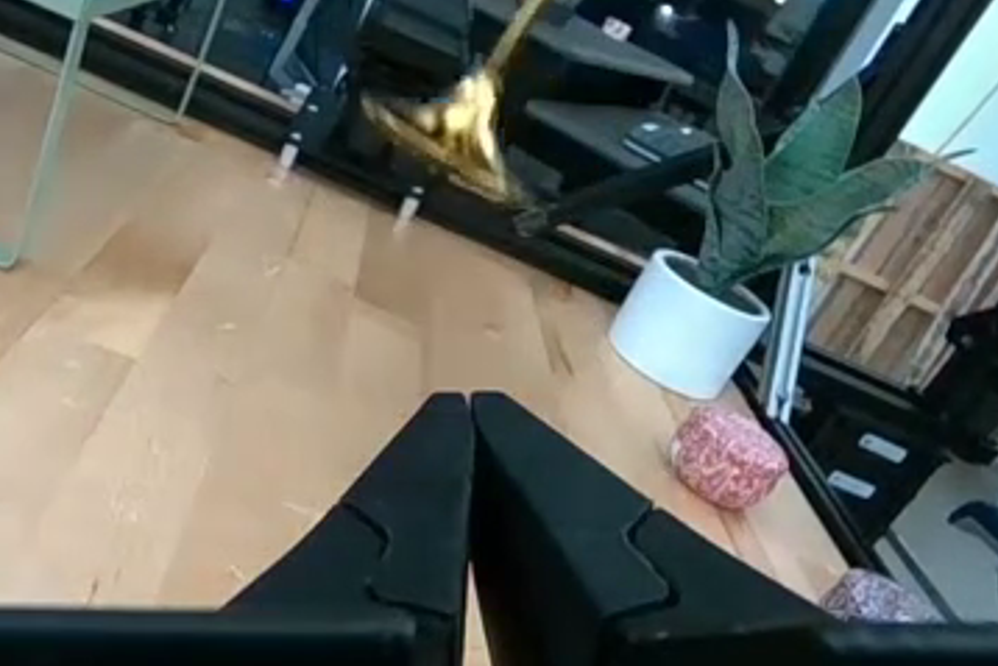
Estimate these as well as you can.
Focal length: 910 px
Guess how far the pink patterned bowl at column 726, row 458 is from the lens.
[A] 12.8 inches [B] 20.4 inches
B
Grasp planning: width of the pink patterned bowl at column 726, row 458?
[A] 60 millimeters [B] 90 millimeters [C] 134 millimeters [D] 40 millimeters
A
